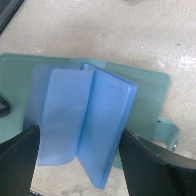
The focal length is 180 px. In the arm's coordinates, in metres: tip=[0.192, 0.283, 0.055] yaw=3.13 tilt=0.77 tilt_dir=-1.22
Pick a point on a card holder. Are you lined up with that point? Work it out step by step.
Card holder: at (145, 87)
Spot straight below the gripper: (82, 128)
Offset right in the image ≈ 0.052 m
Offset up in the image ≈ 0.037 m
Image right, in the arm's axes = (cos(yaw), sin(yaw)) = (cos(3.13), sin(3.13)) = (-1.000, 0.012)
Image up, in the arm's axes = (-sin(yaw), cos(yaw)) = (-0.012, -1.000)
Move = offset right · image right + offset up · image up = 0.052 · (-1.000, 0.012) + 0.037 · (-0.012, -1.000) = (-0.052, -0.036) m
New position = tip + move = (0.192, 0.283) + (-0.052, -0.036) = (0.140, 0.247) m
Distance to move = √((-0.052)² + (-0.036)²) = 0.063 m
Lined up (within 0.02 m)? 0.063 ≥ 0.02, so no
